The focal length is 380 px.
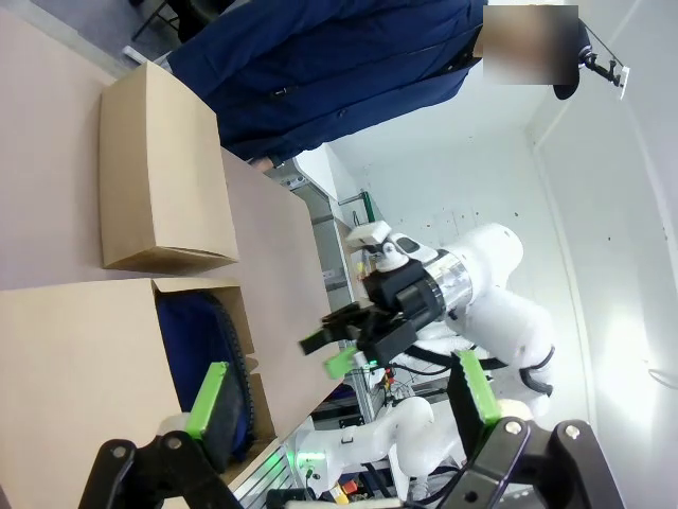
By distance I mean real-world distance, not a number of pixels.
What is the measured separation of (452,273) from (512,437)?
0.398 metres

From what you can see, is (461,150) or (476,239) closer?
(476,239)

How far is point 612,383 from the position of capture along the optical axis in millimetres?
2580

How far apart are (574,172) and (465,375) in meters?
3.468

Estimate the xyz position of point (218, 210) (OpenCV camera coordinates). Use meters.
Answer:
(-0.160, -0.066, 0.494)

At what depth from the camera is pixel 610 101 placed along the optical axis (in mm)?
2107

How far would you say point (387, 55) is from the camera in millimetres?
697

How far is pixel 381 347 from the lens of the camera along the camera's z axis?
0.401m

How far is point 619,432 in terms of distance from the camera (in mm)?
2446

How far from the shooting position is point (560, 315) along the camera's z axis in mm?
3205

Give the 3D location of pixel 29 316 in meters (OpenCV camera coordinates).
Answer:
(-0.227, 0.041, 0.214)

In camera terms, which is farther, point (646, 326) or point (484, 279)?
point (646, 326)

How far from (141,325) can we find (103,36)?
1748mm

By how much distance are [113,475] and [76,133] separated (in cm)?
43.1

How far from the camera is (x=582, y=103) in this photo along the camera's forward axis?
2476 millimetres

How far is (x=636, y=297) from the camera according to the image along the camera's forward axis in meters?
2.235

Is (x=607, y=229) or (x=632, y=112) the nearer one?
(x=632, y=112)

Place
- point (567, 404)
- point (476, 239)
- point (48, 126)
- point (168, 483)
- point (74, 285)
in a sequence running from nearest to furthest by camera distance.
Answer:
point (168, 483)
point (74, 285)
point (48, 126)
point (476, 239)
point (567, 404)

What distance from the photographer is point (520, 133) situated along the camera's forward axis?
3557 millimetres

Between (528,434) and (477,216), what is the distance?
3775 mm

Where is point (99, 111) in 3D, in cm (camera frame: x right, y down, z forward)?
(-31.0, -19.1, 40.3)

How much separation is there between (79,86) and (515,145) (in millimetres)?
3958

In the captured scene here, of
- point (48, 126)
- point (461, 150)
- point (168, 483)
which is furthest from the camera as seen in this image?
point (461, 150)
